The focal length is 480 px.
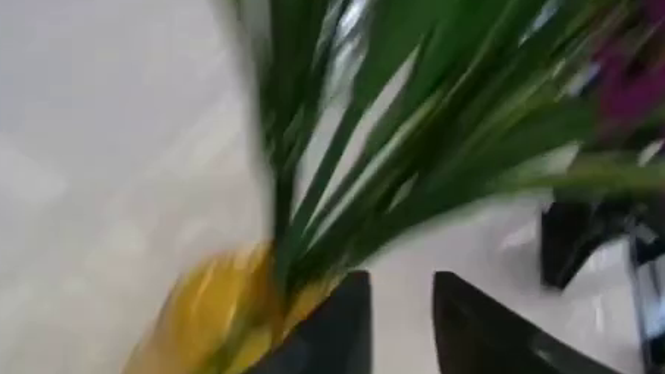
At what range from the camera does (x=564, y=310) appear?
0.465 m

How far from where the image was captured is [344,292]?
9.2 centimetres

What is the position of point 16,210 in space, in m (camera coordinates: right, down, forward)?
(-0.162, 0.012, 0.252)

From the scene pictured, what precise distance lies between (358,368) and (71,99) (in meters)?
0.300

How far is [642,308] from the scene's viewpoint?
536 mm

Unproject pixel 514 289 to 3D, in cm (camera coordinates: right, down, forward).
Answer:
(17.4, 9.8, 43.9)

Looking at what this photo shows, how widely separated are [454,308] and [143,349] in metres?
0.204

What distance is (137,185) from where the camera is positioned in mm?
297

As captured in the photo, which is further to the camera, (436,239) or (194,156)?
(436,239)

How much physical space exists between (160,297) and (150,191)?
0.069 metres

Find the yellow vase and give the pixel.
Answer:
(201, 317)

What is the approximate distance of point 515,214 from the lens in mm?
517

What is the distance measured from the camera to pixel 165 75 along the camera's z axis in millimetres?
360

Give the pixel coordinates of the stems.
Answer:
(351,119)

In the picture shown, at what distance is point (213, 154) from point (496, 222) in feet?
0.985

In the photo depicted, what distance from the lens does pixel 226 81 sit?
392mm

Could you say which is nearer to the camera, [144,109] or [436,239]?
[144,109]

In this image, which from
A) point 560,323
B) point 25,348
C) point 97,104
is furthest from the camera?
point 560,323

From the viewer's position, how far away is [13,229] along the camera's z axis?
0.246m
